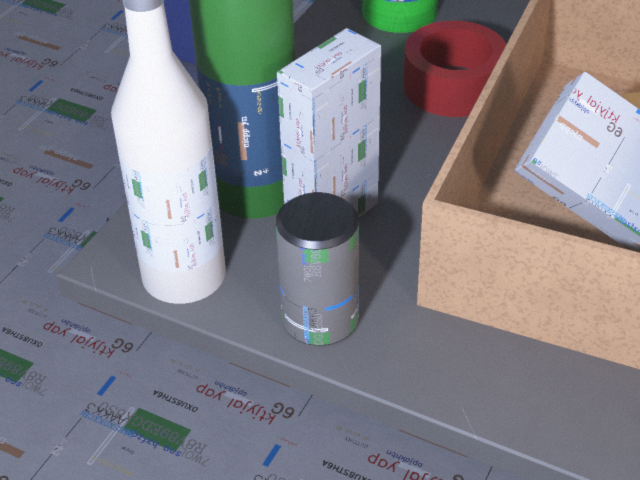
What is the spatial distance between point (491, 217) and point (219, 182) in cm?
28.6

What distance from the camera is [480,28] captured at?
1.214 metres

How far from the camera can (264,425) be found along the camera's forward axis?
170.6cm

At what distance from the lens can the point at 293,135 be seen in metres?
0.970

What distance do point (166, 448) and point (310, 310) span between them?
2.708 feet

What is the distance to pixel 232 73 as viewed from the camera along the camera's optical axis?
3.152 ft

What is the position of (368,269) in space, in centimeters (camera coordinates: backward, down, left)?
(-102.4, 2.7, -4.4)

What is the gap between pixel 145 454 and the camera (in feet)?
5.488

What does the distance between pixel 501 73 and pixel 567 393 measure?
30.5cm

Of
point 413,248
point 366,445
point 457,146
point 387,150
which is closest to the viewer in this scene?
point 457,146

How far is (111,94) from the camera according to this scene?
2317 mm

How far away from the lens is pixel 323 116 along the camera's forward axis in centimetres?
94.8

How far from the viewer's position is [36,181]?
2.125 metres

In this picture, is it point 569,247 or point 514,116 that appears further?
point 514,116

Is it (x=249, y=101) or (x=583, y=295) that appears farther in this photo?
(x=249, y=101)

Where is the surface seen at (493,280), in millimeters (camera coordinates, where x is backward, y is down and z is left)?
(-934, 33, -143)

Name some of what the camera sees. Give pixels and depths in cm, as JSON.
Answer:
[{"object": "can", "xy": [318, 267], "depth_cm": 89.0}]

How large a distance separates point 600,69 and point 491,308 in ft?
1.290
